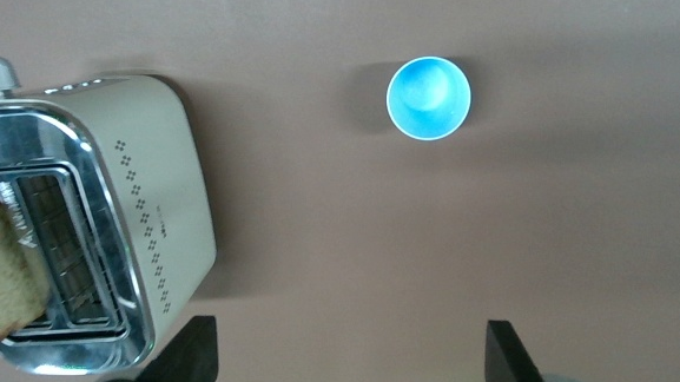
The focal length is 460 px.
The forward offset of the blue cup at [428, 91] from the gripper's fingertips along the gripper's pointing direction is 13.0 in.
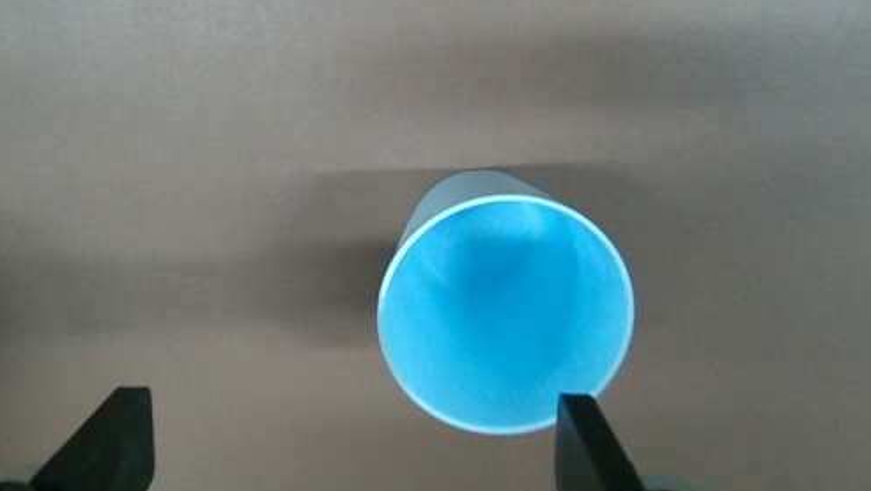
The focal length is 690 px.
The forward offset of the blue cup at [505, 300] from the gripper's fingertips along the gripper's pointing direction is 4.6 in.
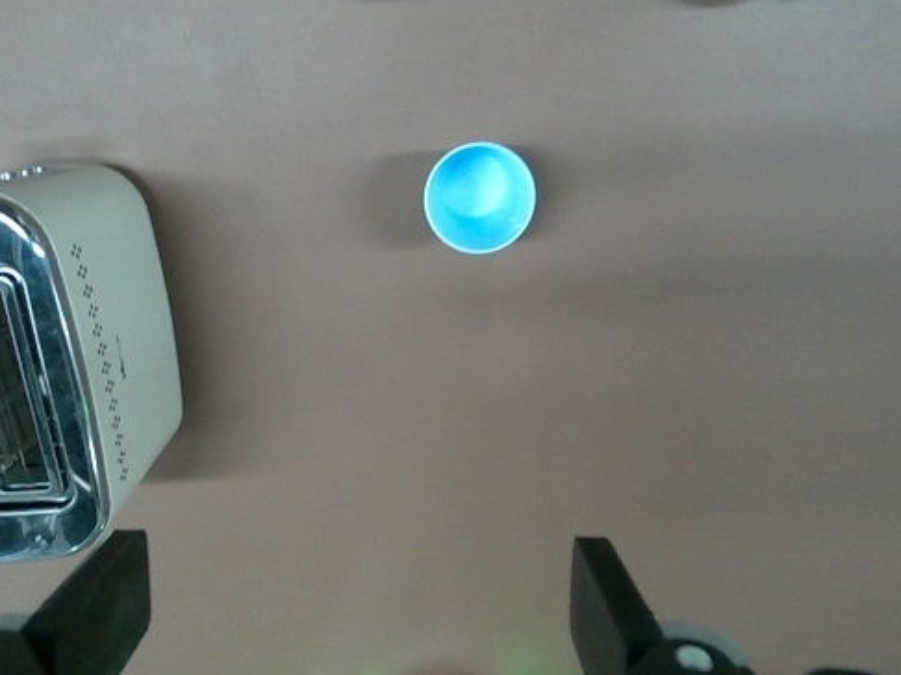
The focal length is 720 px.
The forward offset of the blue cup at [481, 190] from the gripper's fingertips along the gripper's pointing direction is 16.4 in.
